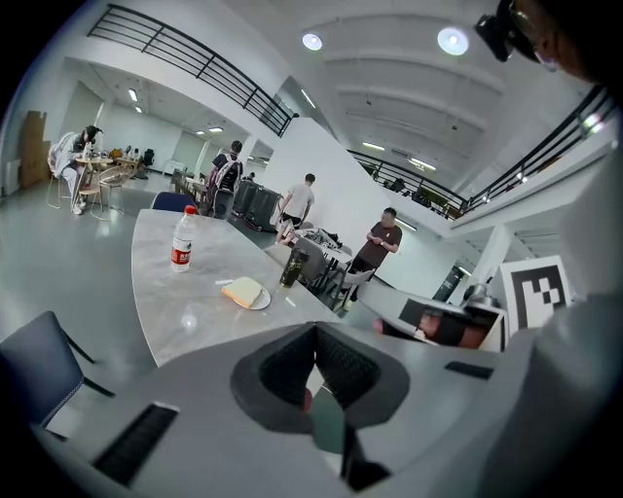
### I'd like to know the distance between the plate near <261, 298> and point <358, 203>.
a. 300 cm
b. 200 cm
a

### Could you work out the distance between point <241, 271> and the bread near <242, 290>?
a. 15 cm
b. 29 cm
a

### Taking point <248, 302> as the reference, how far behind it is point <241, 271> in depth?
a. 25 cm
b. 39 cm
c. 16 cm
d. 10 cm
c

